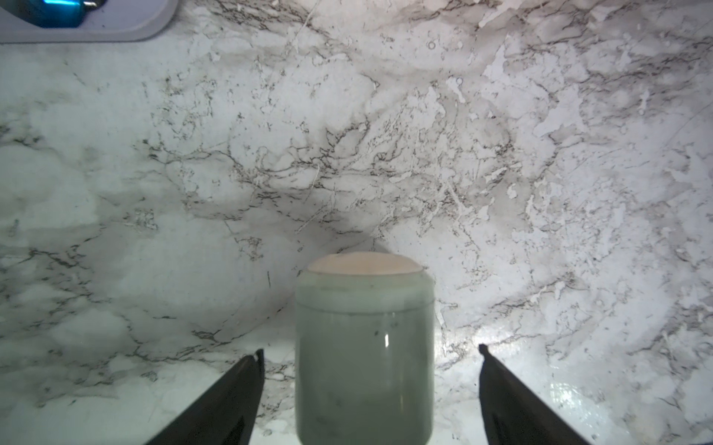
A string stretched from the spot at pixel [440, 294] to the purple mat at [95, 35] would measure twenty-seven centimetres.
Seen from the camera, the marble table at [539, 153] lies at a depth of eighteen centimetres.
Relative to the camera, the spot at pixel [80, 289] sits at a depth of fifteen centimetres.
